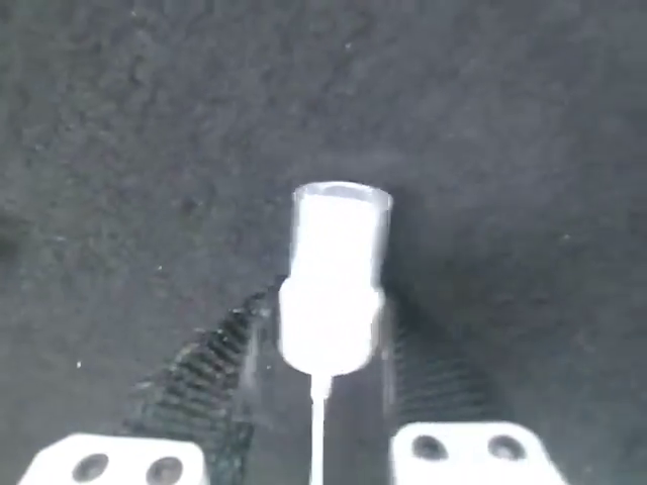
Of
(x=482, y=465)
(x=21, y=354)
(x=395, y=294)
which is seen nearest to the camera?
(x=482, y=465)

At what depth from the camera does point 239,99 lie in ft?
0.329

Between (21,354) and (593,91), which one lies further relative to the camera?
(21,354)

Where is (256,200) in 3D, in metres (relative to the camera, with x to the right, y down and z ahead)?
(-0.015, -0.009, 0.111)

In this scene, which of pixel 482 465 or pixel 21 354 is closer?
pixel 482 465

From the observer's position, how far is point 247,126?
10.3 cm

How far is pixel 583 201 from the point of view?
10.3 cm

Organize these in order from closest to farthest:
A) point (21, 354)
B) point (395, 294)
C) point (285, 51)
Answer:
point (285, 51) < point (395, 294) < point (21, 354)

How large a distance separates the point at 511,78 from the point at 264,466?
0.141 metres

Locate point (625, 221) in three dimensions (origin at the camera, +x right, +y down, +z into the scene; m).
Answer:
(0.070, -0.004, 0.104)

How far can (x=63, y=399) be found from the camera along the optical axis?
0.496 feet

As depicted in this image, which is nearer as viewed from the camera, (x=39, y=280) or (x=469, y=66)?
(x=469, y=66)

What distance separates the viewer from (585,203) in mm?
103

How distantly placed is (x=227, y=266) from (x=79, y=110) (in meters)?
0.050

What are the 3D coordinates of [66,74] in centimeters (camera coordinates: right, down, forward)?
(-5.5, -3.6, 10.2)

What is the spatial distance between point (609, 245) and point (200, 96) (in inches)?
3.90

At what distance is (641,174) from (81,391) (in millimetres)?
166

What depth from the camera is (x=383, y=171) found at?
10.4cm

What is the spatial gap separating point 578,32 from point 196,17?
0.075 m

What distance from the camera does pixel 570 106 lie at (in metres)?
0.094

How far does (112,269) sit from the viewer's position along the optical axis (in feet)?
0.412

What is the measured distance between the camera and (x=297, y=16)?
91 millimetres
